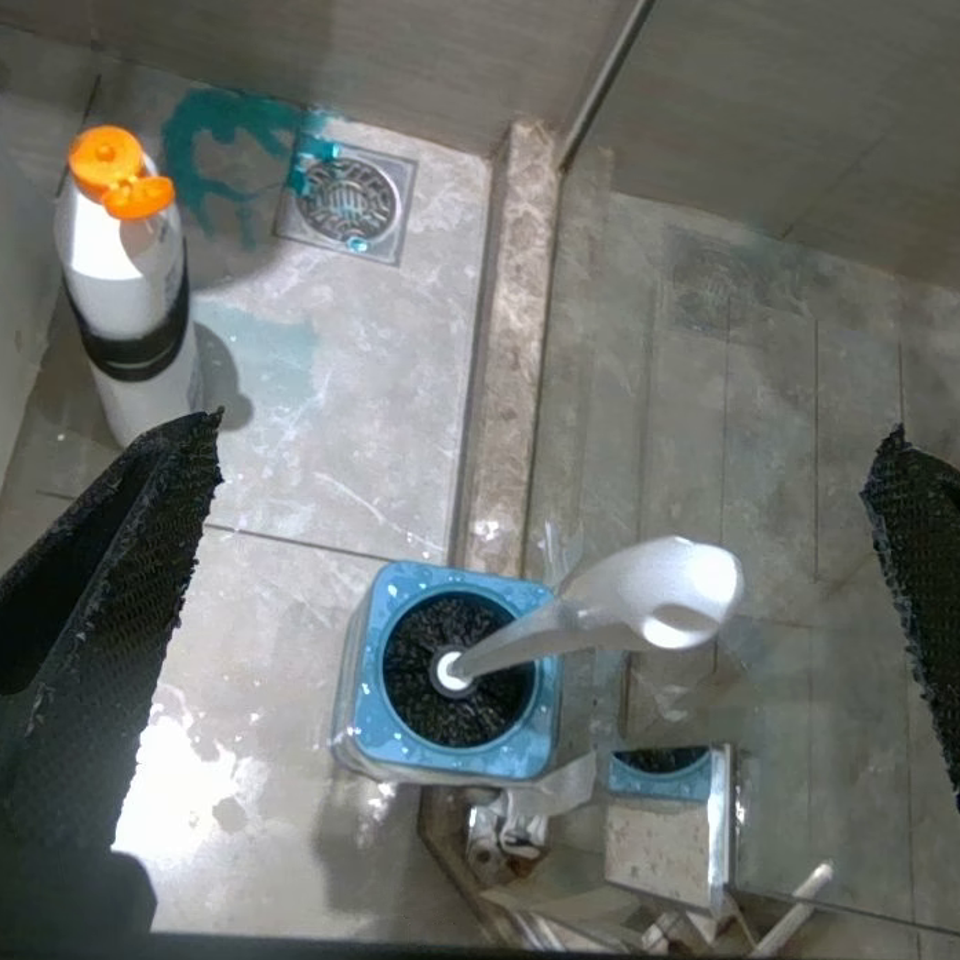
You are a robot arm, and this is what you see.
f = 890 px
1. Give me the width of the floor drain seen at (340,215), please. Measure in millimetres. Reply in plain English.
Edge to edge, the floor drain seen at (340,215) spans 81 millimetres.
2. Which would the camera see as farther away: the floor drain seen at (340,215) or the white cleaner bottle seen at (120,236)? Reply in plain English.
As for the floor drain seen at (340,215) and the white cleaner bottle seen at (120,236), the farther away is the floor drain.
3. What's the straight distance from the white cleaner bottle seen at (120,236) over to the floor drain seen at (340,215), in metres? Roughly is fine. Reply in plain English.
The actual distance between the white cleaner bottle seen at (120,236) and the floor drain seen at (340,215) is close to 0.34 metres.
